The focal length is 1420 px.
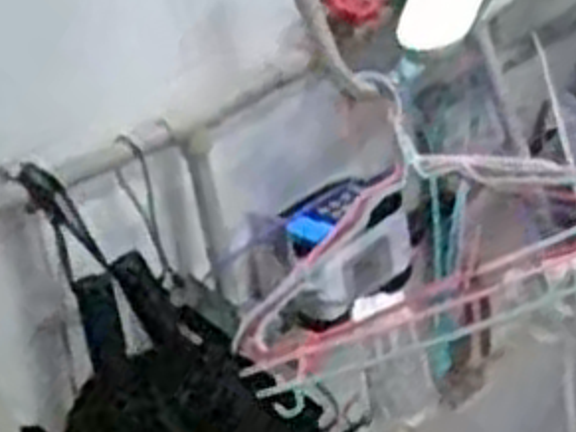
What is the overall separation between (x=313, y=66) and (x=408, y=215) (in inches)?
7.78

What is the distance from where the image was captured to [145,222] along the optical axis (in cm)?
122.8

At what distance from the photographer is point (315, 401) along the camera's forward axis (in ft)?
4.318

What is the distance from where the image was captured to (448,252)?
1.420 metres

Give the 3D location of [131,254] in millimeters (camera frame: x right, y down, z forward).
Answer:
(-128, 32, 1192)

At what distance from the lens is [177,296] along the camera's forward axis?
1.236 m

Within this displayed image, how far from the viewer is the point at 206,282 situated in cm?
129.0

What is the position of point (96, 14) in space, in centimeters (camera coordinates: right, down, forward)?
(-16.1, -17.0, 122.7)

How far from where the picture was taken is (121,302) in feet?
3.910

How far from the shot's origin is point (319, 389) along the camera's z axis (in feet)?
4.292

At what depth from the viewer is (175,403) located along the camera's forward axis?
1211mm

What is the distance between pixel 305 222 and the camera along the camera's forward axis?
1.351 meters

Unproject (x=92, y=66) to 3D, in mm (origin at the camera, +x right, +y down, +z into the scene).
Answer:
(-167, -128, 1247)
